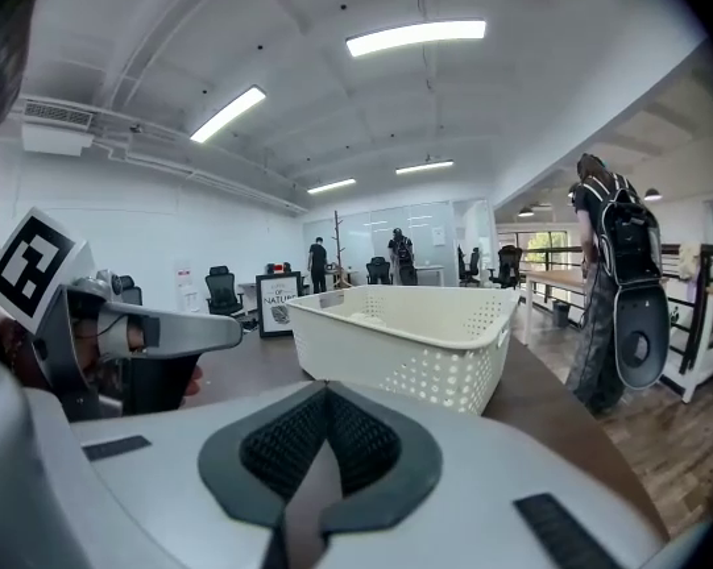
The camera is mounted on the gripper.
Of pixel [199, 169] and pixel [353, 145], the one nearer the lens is pixel [199, 169].
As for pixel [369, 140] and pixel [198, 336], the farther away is pixel [369, 140].
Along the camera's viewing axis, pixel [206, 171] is 9ft out.
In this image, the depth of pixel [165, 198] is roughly 8ft.
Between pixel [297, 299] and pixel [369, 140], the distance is 16ft.
